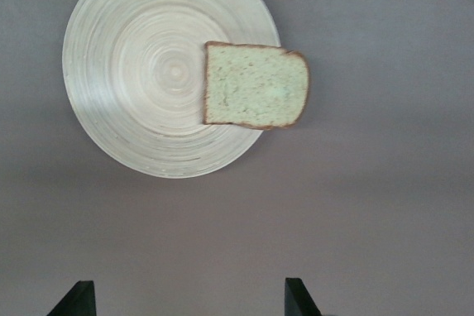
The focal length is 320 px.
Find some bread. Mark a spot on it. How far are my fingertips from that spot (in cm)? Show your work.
Where the fingertips would meet: pixel (191, 285), depth ≈ 16.4 cm
Bread: pixel (256, 82), depth ≈ 43.3 cm
Ahead = object depth - fingertip depth = 43.3 - 16.4 = 26.9 cm
Right of the fingertips ≈ 7.0 cm
Down from the fingertips ≈ -17.3 cm
Total distance = √(ahead² + right² + down²) = √(26.9² + 7.0² + (-17.3)²) = 32.7 cm
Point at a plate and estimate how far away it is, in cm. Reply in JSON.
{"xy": [141, 23], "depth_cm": 44.8}
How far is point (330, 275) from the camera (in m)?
0.579
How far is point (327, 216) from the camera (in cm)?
54.3
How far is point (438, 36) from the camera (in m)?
0.456
